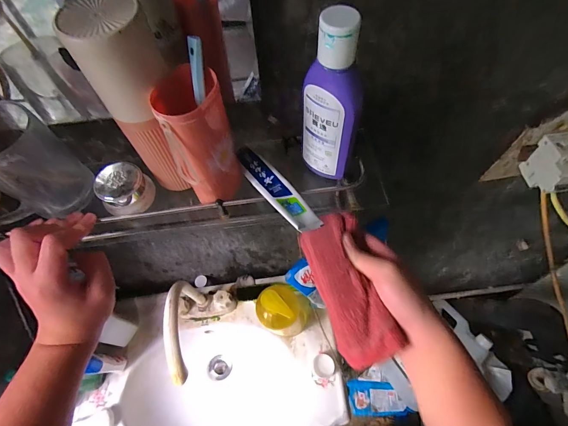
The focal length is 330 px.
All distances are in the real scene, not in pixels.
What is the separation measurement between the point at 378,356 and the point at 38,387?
33.9 cm

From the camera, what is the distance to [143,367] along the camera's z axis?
74.3cm

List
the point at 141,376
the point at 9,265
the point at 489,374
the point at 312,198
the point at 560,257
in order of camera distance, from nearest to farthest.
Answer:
the point at 9,265, the point at 312,198, the point at 141,376, the point at 560,257, the point at 489,374

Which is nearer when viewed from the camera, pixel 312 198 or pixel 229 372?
pixel 312 198

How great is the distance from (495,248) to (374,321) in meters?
0.771

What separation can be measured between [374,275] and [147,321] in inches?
25.45

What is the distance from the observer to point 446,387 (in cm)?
32.1

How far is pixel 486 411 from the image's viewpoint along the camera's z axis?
30.6 centimetres

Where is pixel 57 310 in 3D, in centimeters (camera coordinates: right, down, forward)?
(-22.4, 9.6, 32.3)

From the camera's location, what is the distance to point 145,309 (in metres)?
0.809

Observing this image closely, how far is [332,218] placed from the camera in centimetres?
38.8

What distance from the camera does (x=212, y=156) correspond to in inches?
12.56

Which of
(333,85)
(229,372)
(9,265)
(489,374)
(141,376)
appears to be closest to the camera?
(333,85)

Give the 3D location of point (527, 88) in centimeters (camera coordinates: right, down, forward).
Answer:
(32.3, -16.5, 42.9)

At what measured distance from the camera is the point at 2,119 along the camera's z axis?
0.354m

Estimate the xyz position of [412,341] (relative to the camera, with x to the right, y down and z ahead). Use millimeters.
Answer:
(134, 134, 338)

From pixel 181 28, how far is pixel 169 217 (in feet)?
0.778

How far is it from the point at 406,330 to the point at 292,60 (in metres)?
0.312

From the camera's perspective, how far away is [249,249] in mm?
731

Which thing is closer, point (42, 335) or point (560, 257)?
point (42, 335)

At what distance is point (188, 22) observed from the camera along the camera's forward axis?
358 mm

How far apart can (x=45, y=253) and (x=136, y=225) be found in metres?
0.121

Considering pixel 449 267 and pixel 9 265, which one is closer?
pixel 9 265
